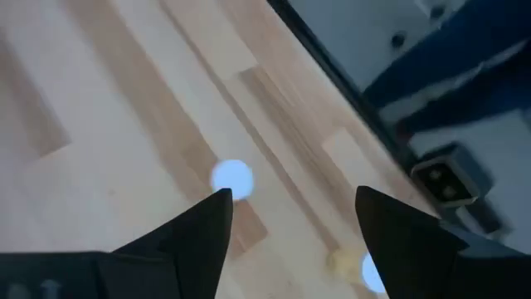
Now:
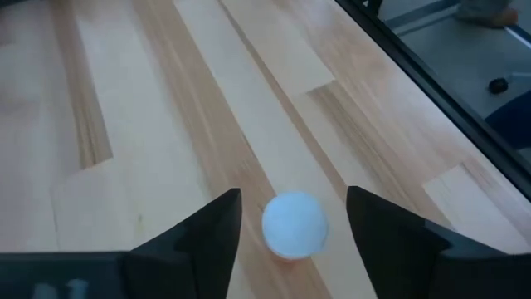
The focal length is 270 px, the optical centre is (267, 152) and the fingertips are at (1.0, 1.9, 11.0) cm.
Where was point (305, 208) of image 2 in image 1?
[243, 172]
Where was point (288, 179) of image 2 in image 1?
[227, 148]
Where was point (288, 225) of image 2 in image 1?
[229, 182]
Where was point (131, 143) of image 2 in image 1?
[86, 128]
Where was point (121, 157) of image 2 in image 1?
[79, 141]
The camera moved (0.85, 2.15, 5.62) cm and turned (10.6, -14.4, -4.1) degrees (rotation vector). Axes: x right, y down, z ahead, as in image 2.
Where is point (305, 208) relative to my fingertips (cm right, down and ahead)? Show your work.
In image 1: (243, 172)
Lens distortion: small, but the point shifts too little to triangulate reliably
Depth: about 10.9 cm
Right of the camera = (x - centre x) * depth / focal length = (305 - 267) * 10.9 / 270 = 1.5 cm
Down from the camera = (y - centre y) * depth / focal length = (208 - 152) * 10.9 / 270 = 2.3 cm
Offset = (right, down, depth) - fingertips = (1.5, 2.3, 10.9) - (1.0, 1.9, 11.0) = (0.5, 0.4, -0.1) cm
Between the fingers? yes
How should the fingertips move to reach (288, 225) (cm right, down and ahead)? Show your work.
In image 1: (229, 182)
Lens distortion: small
With the camera's turn undone = (229, 182) rotated by (-10.6, 14.4, 4.1) degrees = (293, 234)
Parallax in y = 234 - 225 = 9 px, too small to triangulate
Depth: about 10.6 cm
Right of the camera = (x - centre x) * depth / focal length = (288 - 267) * 10.6 / 270 = 0.8 cm
Down from the camera = (y - centre y) * depth / focal length = (225 - 152) * 10.6 / 270 = 2.9 cm
Offset = (right, down, depth) - fingertips = (0.8, 2.9, 10.6) - (1.0, 1.9, 11.0) = (-0.2, 1.0, -0.4) cm
Between the fingers? yes
